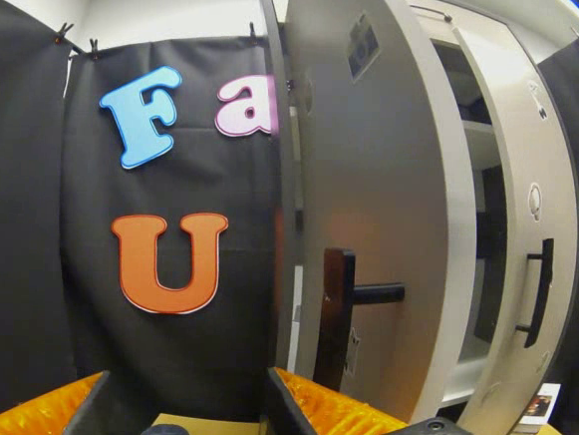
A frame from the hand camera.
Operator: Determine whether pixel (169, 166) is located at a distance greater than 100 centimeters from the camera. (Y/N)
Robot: N
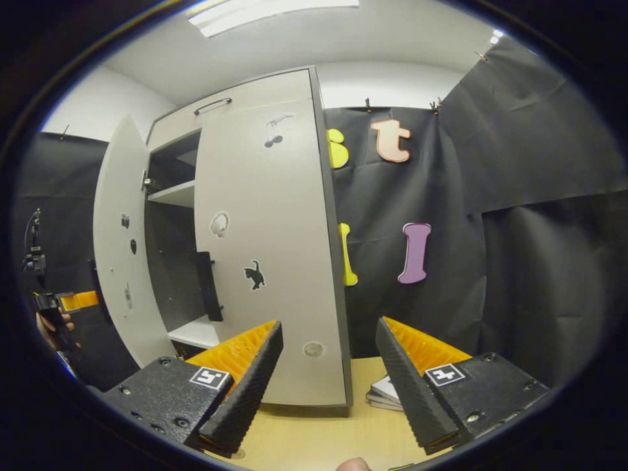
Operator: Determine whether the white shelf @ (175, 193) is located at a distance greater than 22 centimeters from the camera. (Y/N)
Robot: Y
